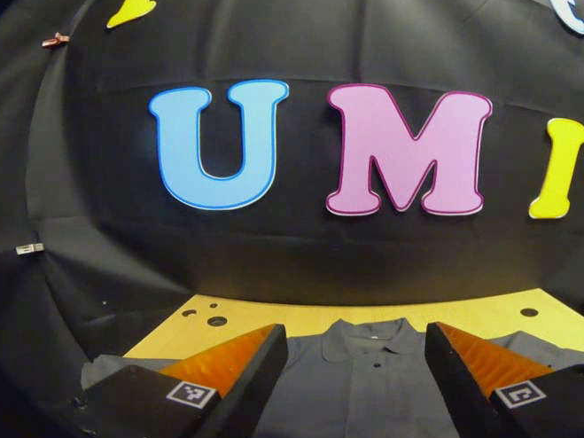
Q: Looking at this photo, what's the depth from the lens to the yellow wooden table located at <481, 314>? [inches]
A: The camera is 23.0 inches from the yellow wooden table located at <481, 314>.
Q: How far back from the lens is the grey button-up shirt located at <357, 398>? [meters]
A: Roughly 0.395 meters from the viewpoint.
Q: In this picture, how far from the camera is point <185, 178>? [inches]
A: Its depth is about 24.7 inches.
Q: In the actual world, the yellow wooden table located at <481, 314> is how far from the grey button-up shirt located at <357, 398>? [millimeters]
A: ~436 millimeters
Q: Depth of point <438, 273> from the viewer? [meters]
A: Somewhere near 0.641 meters.
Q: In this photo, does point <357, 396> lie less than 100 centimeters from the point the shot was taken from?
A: yes
